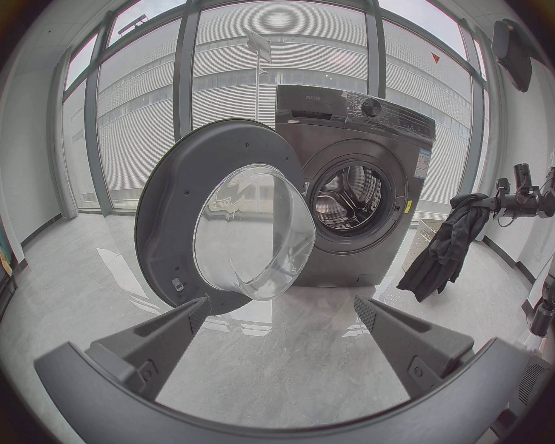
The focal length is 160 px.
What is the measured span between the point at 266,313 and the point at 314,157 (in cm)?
65.1

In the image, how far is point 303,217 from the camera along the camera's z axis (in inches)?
15.05

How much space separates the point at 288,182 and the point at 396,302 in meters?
0.831

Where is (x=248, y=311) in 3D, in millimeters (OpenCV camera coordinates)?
(-128, 396, 627)

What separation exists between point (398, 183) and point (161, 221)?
2.253 ft

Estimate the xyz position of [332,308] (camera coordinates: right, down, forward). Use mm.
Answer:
(255, 403, 641)

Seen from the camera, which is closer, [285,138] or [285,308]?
[285,138]

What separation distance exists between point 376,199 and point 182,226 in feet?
2.192

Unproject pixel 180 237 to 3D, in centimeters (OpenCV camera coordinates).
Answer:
(-14.5, 2.4, 20.8)

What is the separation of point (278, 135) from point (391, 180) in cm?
44.6

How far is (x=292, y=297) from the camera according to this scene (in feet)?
2.312

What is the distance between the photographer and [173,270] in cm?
21.2

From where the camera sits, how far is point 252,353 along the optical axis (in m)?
0.466

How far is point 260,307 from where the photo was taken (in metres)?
0.646

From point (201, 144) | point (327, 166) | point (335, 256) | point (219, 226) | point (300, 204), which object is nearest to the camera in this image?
point (201, 144)

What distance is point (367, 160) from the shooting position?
0.448 metres

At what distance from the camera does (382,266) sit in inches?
25.77

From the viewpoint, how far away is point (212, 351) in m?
0.451

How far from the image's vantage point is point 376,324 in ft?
0.227

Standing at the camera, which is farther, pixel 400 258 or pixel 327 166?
pixel 400 258

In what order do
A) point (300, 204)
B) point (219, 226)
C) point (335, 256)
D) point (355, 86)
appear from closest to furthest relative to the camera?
point (219, 226), point (300, 204), point (335, 256), point (355, 86)

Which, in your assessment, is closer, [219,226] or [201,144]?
[201,144]

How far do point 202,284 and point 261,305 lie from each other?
1.558 feet
